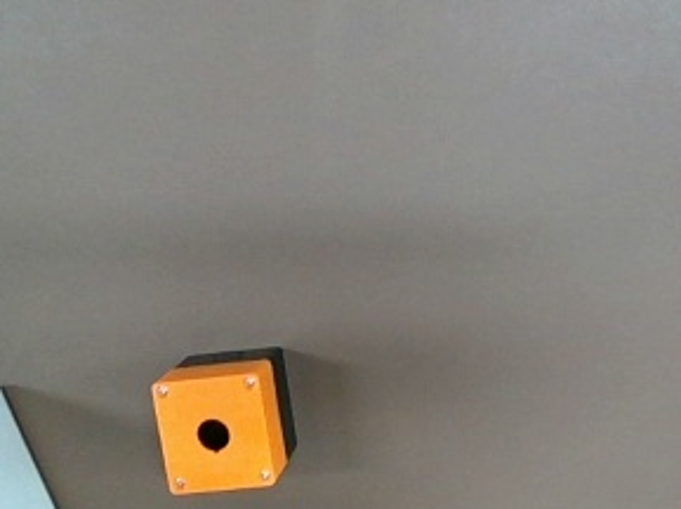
How far from the camera would you say the spot at 413,137 is (cm)? No need to be exact.
Answer: 63 centimetres.
the spot at 524,389 further than 36 centimetres from cam
Reply YES or NO.
Answer: YES.
Camera distance of the spot at 590,465 (cm)? No need to be exact.
Answer: 65 centimetres.
Is the spot at 149,465 at less than 200 centimetres from the camera? Reply YES or NO.
Answer: YES.
how far apart the spot at 8,107 and the spot at 149,465
[cm] No need to be exact.
Answer: 28 centimetres.
How far does the spot at 29,149 lie from the point of view of this shot (cm)? No need to be exact.
Answer: 68 centimetres.
What's the straight distance from the spot at 524,389 over to the spot at 302,375 (cm)? No need to be exact.
Answer: 16 centimetres.
Along the viewing direction, how far away is the spot at 8,107 (cm)? No need to be exact.
Answer: 68 centimetres.
